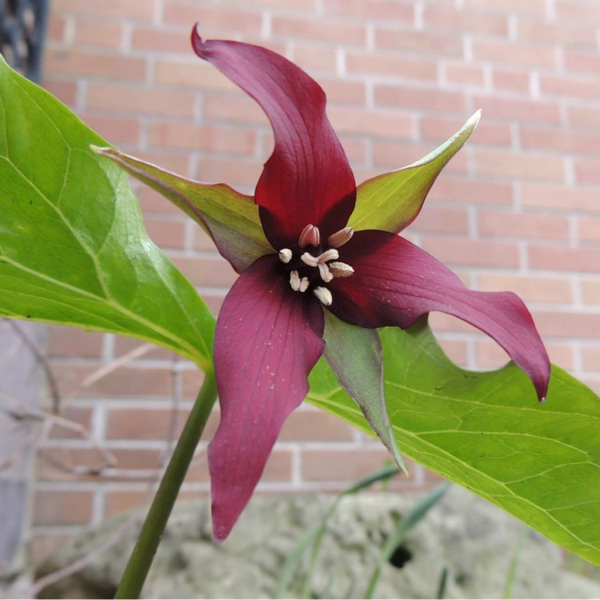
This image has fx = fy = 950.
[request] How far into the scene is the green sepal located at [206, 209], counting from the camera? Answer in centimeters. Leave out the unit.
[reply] 15.6
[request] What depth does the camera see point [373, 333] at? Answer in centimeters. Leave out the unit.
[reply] 16.1
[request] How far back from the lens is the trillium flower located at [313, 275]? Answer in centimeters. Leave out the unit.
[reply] 16.4
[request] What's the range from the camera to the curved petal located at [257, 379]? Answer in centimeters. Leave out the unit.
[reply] 14.3
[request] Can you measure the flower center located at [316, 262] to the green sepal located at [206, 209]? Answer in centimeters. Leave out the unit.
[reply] 2.0
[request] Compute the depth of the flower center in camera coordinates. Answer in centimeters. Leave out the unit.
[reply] 15.9
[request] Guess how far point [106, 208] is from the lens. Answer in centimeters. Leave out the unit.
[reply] 17.4
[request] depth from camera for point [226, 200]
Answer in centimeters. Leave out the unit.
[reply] 15.6
